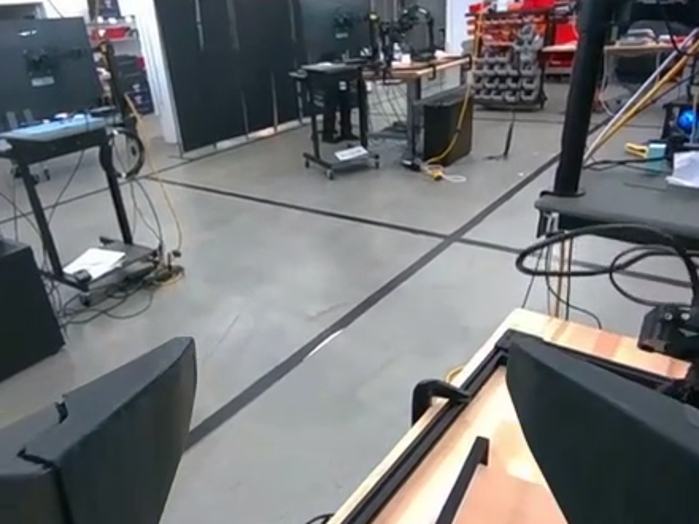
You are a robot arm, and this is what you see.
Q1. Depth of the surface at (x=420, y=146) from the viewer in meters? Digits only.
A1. 4.59

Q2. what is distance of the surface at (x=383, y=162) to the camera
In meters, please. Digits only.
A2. 4.85

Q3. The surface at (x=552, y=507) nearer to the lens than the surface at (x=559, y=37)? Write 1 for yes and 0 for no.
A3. 1

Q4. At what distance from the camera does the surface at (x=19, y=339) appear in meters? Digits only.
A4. 2.21

